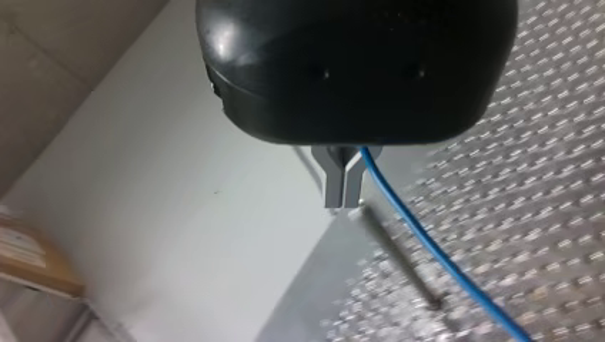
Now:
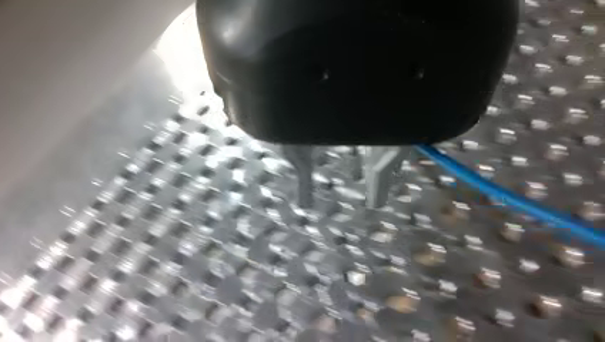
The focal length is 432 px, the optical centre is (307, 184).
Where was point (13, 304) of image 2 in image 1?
out of view
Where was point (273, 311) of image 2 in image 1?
out of view
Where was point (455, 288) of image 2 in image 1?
out of view
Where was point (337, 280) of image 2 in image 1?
out of view
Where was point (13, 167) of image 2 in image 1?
out of view
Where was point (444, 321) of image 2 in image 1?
out of view
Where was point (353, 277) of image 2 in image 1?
out of view
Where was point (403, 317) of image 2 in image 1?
out of view
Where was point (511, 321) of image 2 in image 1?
out of view
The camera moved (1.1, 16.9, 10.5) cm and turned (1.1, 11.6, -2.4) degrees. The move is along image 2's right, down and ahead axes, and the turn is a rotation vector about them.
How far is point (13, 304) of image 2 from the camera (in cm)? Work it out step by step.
Same point in image 1: out of view, so can't triangulate
Estimated depth ~ 19.6 cm
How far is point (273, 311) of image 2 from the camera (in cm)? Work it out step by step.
Same point in image 1: out of view, so can't triangulate
Estimated depth ~ 16.6 cm
